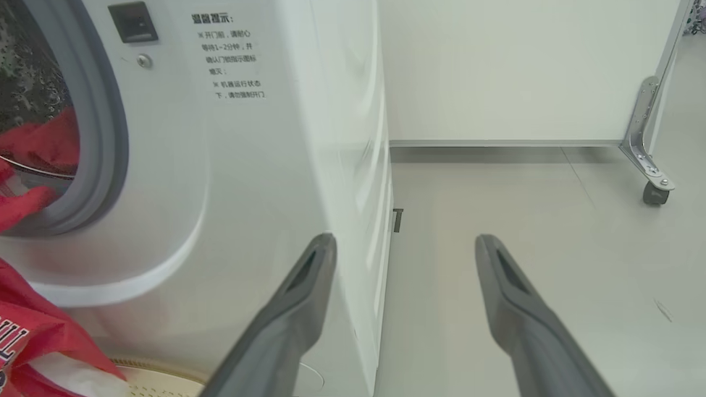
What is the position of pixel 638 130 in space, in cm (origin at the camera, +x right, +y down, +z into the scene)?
(67.2, -16.6, 78.3)

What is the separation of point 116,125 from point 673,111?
58.63 inches

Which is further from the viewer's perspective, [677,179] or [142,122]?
[677,179]

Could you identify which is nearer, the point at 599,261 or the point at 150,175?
the point at 150,175

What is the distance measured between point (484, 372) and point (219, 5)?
51.1 centimetres

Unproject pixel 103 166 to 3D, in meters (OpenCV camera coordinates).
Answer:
(-0.189, -0.023, 0.290)

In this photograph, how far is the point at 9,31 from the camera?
1.911 ft

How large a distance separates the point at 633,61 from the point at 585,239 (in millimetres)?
400

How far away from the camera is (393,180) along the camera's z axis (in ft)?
3.117

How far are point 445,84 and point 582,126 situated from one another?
34.3 centimetres

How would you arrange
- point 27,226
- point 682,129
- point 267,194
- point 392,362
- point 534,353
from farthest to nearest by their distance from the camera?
point 682,129
point 392,362
point 27,226
point 267,194
point 534,353

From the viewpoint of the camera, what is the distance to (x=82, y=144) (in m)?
0.281

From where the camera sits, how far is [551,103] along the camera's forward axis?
79.7 centimetres

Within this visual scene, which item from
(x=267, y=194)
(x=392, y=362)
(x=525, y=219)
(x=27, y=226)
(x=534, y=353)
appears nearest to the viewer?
(x=534, y=353)

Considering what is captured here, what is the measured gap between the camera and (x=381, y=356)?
521mm

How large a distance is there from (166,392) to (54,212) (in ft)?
0.769

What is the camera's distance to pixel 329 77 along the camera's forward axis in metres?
0.286

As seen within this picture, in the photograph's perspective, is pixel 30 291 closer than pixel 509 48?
Yes

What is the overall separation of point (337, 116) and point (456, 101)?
607 millimetres

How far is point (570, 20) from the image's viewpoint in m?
0.703

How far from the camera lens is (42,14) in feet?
0.755

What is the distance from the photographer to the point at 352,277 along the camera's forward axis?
13.73 inches

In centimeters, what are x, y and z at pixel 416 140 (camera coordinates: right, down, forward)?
(16.2, -14.8, 91.7)
